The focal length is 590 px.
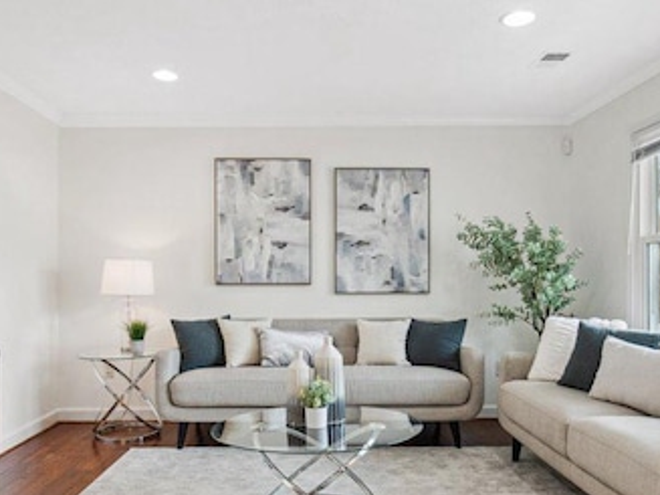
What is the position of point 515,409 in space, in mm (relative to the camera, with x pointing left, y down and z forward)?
(-1108, 971, 3491)

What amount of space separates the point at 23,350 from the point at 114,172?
1.62m

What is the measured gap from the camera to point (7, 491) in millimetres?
3156

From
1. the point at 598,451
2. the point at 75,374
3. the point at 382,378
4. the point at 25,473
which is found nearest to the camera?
the point at 598,451

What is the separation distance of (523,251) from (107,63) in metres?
3.18

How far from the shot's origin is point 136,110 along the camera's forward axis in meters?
4.87

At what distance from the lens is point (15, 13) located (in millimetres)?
3105

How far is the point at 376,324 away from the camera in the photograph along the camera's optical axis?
4.60 meters

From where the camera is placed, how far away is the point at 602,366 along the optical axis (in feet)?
10.6

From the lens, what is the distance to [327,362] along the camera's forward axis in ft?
9.58

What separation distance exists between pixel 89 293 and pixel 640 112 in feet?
14.4

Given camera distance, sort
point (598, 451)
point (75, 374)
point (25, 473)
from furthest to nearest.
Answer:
point (75, 374) > point (25, 473) > point (598, 451)

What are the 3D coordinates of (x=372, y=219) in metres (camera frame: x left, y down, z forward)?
(-0.35, -0.23, 4.99)

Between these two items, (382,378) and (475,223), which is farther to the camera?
(475,223)

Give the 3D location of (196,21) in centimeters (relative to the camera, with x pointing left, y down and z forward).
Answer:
(71, -119, 321)

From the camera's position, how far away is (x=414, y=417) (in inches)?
159

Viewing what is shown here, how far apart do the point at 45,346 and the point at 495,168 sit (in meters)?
3.98

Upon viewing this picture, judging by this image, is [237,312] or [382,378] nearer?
[382,378]

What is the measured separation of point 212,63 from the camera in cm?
383

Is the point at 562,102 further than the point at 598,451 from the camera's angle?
Yes

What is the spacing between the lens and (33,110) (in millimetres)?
4535

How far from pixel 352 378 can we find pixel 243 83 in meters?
2.21

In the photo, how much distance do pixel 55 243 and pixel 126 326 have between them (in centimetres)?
97
